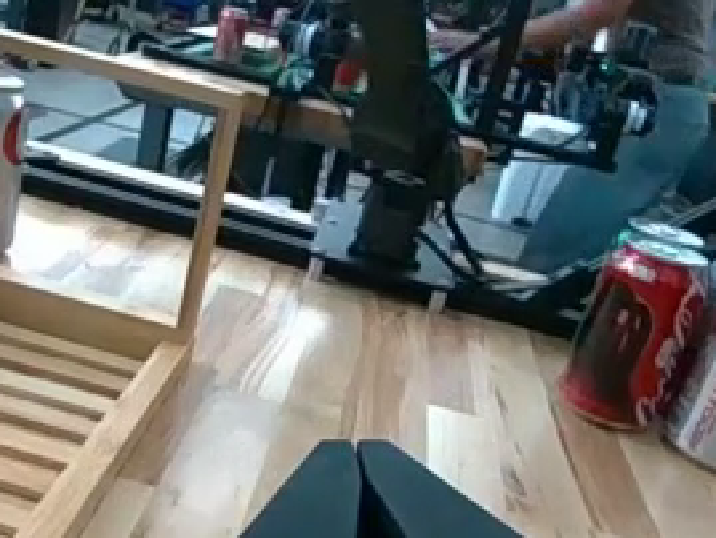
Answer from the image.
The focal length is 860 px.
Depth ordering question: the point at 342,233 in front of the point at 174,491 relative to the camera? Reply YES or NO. NO
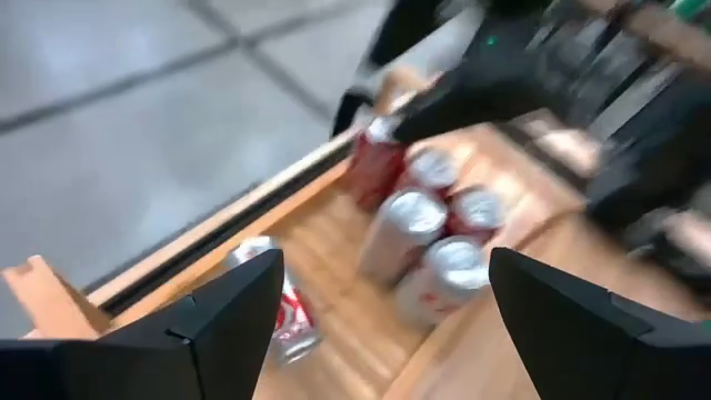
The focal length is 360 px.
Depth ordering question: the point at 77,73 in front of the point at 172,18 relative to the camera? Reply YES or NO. YES
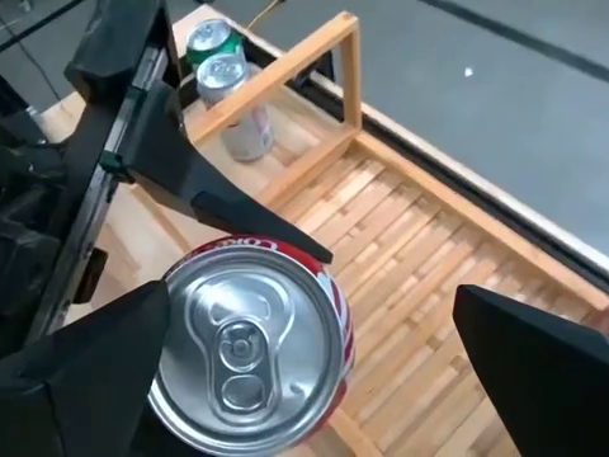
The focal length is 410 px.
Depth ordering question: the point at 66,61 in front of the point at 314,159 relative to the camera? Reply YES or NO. NO
